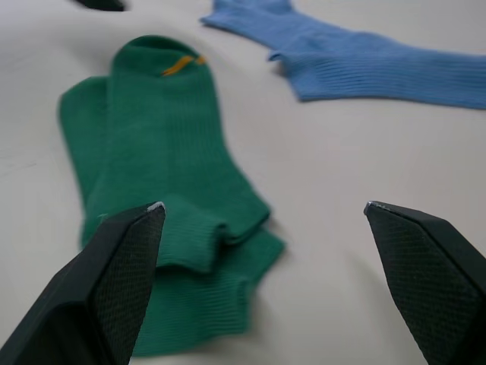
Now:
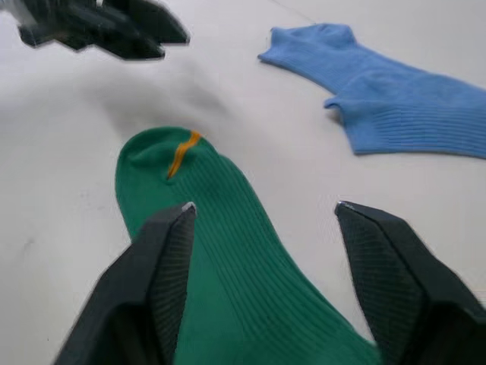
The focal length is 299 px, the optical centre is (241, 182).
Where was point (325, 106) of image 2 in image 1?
[269, 59]
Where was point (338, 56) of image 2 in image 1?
[278, 20]
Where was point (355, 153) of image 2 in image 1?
[300, 100]
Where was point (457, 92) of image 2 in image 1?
[386, 46]
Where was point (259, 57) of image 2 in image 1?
[202, 20]
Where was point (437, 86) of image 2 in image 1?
[369, 42]
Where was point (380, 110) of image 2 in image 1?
[320, 61]
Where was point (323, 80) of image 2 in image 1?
[266, 40]
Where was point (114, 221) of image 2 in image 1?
[53, 177]
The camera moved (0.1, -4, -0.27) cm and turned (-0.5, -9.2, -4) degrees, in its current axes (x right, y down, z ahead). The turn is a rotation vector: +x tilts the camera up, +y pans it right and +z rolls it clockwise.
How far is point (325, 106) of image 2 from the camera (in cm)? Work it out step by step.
Match in image 1: (269, 59)
Lens distortion: small
Corrected for the turn = (269, 59) rotated by (0.5, 9.2, 4) degrees = (328, 56)
Parallax in y = 56 − 106 = -50 px
Pixels from centre = 56 − 182 = -126 px
Depth = (focal length × move down − pixels from centre × move ahead) ÷ parallax = (299 × (-4) − (-126) × (-0.27)) ÷ (-50) = (-1196 − 34.02) ÷ (-50) = -1230.02 ÷ (-50) = 24.6 cm
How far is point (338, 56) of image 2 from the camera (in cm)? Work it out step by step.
Match in image 1: (278, 20)
Lens distortion: small
Corrected for the turn = (278, 20) rotated by (0.5, 9.2, 4) degrees = (340, 15)
Parallax in y = 15 − 56 = -41 px
Pixels from centre = 15 − 182 = -167 px
Depth = (focal length × move down − pixels from centre × move ahead) ÷ parallax = (299 × (-4) − (-167) × (-0.27)) ÷ (-41) = (-1196 − 45.09) ÷ (-41) = -1241.09 ÷ (-41) = 30.3 cm
